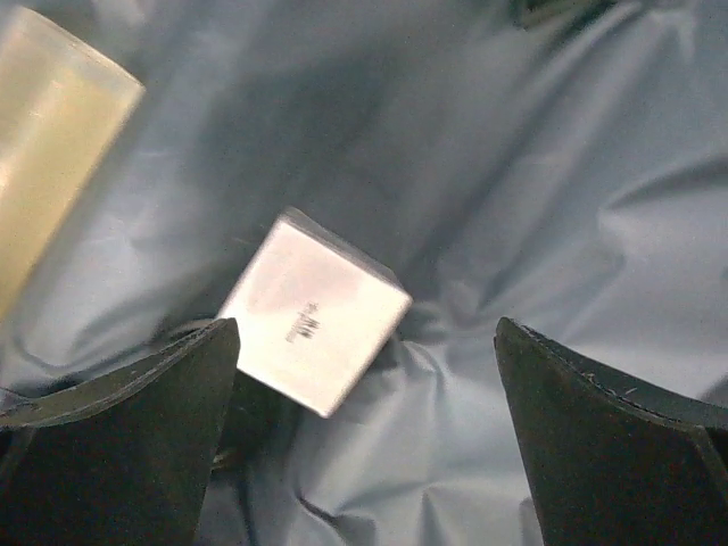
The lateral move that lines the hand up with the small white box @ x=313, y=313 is 19 mm to the left.
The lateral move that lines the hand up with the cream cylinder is 117 mm to the left.
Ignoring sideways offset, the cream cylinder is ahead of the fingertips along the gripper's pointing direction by 59 mm.
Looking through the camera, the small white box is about 162 mm away.
